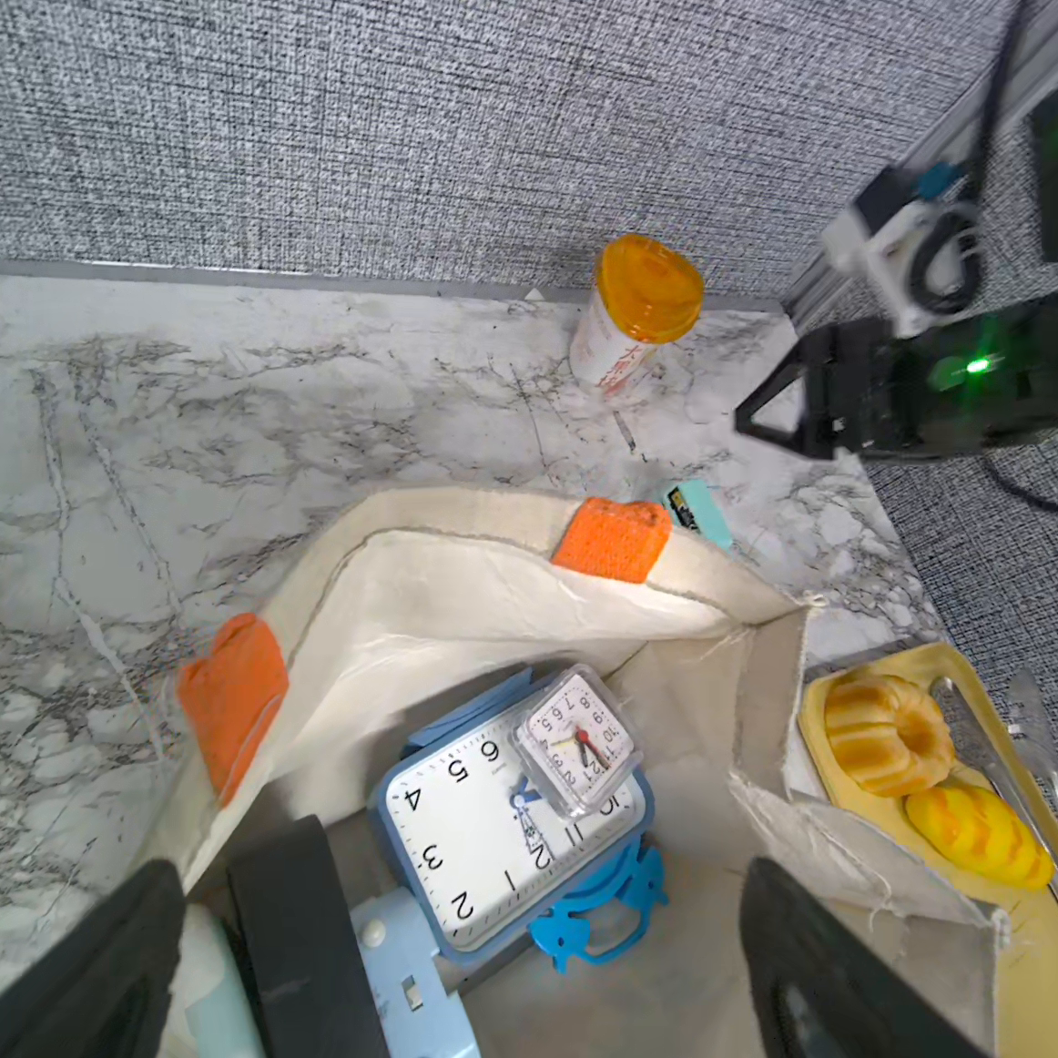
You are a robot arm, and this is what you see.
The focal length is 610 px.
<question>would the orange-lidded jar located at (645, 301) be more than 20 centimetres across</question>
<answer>No</answer>
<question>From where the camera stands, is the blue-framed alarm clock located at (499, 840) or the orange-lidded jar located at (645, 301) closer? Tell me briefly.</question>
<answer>Closer: the blue-framed alarm clock</answer>
